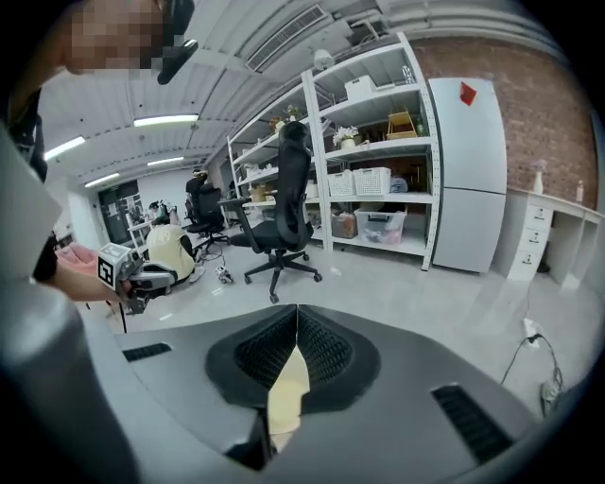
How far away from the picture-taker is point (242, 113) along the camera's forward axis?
9.439 ft

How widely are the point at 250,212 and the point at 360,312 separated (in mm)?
2473

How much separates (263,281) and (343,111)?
68.64 inches

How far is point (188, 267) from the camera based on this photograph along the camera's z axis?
1.181m

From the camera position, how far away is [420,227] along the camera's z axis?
1.398 metres

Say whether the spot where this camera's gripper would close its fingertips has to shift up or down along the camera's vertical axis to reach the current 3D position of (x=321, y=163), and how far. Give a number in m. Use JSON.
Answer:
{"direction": "up", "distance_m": 0.769}

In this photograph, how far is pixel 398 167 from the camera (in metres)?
1.318

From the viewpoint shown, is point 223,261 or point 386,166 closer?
point 386,166

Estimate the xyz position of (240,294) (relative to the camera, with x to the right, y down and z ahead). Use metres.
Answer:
(-0.499, 0.488, 1.092)

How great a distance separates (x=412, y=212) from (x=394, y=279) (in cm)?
94.1

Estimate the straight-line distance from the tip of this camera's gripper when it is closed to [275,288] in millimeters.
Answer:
1107

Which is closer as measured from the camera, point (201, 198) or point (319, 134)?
point (319, 134)

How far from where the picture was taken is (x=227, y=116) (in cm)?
280.6

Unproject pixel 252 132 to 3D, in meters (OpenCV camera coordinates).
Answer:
(-0.844, -1.825, 2.148)

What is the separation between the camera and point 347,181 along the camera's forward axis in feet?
4.052

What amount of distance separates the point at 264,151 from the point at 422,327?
2738 mm

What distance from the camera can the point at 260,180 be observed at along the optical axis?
7.734ft

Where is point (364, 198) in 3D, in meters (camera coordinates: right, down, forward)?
(0.553, -0.320, 1.161)

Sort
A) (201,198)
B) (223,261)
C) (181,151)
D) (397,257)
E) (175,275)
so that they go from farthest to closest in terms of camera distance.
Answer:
(181,151) → (201,198) → (223,261) → (397,257) → (175,275)

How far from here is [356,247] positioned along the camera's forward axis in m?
1.619

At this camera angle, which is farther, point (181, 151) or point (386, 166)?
point (181, 151)

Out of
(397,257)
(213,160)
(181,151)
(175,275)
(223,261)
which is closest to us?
(175,275)

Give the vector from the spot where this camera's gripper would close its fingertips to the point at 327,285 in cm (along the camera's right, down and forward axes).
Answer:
(21.8, 33.3, 97.4)

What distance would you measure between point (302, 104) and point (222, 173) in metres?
2.895

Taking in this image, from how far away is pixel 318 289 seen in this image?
3.432 ft

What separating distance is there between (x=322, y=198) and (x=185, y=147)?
5.413 m

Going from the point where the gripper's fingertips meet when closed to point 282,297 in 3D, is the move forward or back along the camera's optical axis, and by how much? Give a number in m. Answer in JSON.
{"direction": "forward", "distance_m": 0.911}
